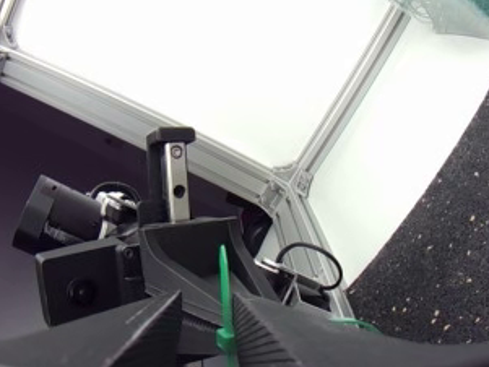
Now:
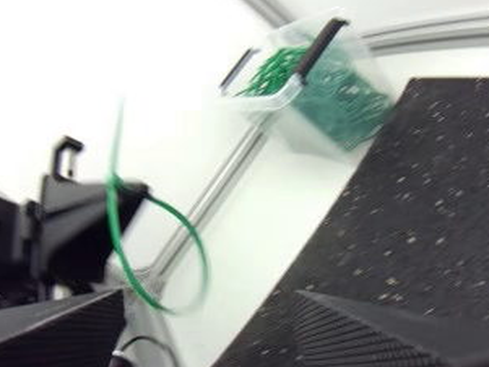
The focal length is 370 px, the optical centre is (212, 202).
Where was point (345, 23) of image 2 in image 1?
out of view
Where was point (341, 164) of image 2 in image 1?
out of view
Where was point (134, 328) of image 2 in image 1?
[281, 228]
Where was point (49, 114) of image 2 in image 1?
[173, 14]
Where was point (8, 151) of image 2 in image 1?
[134, 57]
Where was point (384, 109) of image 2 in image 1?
out of view
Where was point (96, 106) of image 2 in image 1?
[222, 0]
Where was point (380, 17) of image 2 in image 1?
out of view
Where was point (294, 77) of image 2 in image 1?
out of view
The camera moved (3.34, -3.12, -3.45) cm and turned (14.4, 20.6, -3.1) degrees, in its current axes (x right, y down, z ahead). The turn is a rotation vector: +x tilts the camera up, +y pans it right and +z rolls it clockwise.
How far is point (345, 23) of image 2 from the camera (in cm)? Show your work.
In image 1: out of view, so can't triangulate
Depth ≈ 42.0 cm
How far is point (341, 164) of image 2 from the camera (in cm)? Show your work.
In image 1: out of view, so can't triangulate
Depth ≈ 55.1 cm
